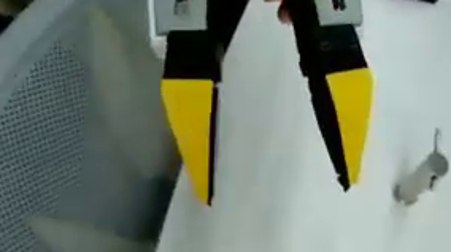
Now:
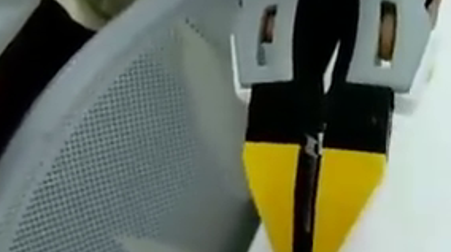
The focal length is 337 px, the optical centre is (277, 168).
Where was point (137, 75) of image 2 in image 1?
[53, 62]
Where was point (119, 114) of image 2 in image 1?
[37, 103]
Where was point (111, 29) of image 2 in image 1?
[29, 13]
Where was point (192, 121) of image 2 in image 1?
[104, 104]
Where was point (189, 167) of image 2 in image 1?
[103, 149]
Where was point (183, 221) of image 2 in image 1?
[100, 202]
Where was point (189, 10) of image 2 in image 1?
out of view
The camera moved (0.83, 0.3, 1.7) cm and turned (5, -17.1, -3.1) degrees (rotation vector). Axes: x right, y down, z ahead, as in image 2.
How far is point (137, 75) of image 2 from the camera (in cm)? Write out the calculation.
In image 1: (53, 62)
Lens distortion: too large to triangulate
Estimated depth ≈ 21.5 cm
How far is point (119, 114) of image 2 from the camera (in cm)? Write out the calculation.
In image 1: (37, 103)
Lens distortion: too large to triangulate
Estimated depth ≈ 21.3 cm
